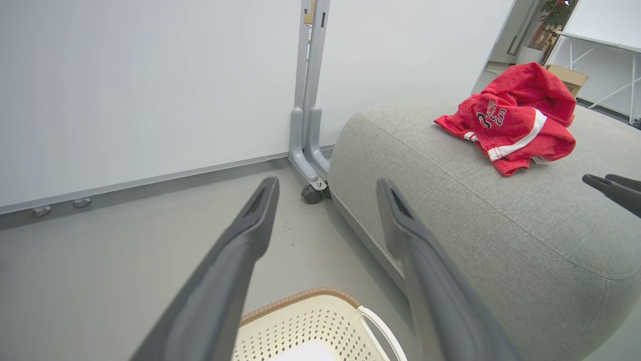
If this image were a map with north pointing down, which of the grey seat at pixel (539, 238) or the potted plant at pixel (542, 36) would lie further north?
The grey seat
Could the gripper sweep through the whole left half of the photo and hit the cardboard box at pixel (573, 78)?
No
Rejecting the object shown lower in the frame, which of the potted plant at pixel (542, 36) or the grey seat at pixel (539, 238) would be chosen?
The potted plant
